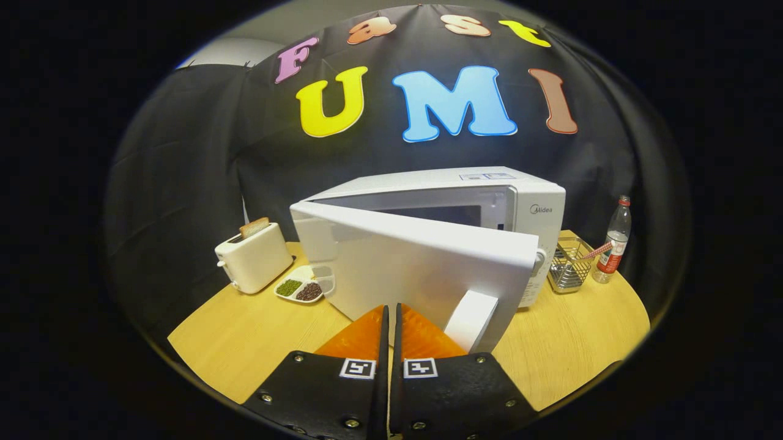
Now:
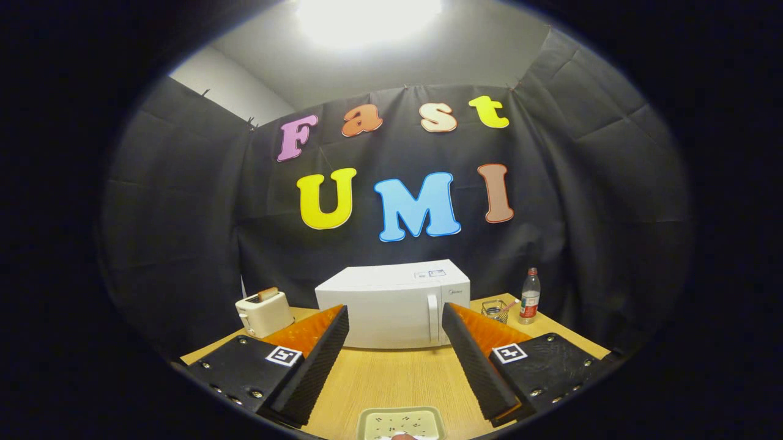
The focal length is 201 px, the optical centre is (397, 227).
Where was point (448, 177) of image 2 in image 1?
[491, 71]
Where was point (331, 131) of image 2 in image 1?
[335, 44]
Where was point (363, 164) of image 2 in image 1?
[376, 63]
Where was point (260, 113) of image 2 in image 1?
[258, 57]
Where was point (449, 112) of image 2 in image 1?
[478, 23]
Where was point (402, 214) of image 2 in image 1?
[433, 108]
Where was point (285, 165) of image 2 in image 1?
[284, 84]
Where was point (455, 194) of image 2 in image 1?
[504, 90]
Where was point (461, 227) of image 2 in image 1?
[517, 128]
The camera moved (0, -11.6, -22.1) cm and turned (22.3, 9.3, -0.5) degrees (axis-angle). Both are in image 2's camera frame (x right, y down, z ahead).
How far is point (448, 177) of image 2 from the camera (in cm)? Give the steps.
In image 1: (491, 71)
Lens distortion: too large to triangulate
Estimated depth: about 82.3 cm
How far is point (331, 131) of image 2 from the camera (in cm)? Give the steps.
In image 1: (335, 44)
Lens distortion: too large to triangulate
Estimated depth: about 93.1 cm
